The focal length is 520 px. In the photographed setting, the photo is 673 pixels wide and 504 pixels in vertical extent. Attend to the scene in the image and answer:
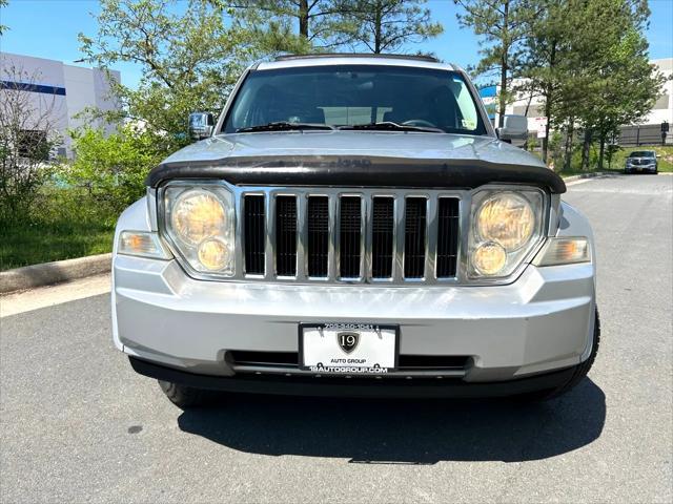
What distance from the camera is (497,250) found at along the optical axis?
6.75 feet

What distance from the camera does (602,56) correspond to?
27.5 meters

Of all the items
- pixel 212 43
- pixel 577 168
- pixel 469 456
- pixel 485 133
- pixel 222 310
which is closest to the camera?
pixel 222 310

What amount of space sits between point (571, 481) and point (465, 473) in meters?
0.44

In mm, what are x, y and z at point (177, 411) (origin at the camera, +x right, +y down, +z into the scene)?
(-844, 844, 2752)

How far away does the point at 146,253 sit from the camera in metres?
2.14

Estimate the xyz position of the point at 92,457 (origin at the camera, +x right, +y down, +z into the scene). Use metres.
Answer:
(-1.10, 0.92, 2.33)

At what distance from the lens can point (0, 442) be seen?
2447 mm

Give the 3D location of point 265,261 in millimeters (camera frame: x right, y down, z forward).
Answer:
(-281, 40, 2055)

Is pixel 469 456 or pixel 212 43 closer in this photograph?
pixel 469 456

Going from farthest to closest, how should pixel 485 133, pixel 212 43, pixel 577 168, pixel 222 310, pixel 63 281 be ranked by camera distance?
pixel 577 168
pixel 212 43
pixel 63 281
pixel 485 133
pixel 222 310

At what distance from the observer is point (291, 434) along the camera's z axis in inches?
99.0

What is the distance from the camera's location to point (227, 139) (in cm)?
275

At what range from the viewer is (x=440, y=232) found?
2.06 m

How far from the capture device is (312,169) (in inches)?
77.5

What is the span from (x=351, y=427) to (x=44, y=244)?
16.2ft

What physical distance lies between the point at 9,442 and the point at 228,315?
1.43 meters

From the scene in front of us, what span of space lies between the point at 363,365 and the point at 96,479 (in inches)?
49.1

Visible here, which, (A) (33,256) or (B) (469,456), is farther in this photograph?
(A) (33,256)

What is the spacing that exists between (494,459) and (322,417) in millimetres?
858

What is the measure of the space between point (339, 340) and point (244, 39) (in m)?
8.68

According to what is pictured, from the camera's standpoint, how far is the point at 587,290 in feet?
6.68

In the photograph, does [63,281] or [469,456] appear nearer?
[469,456]
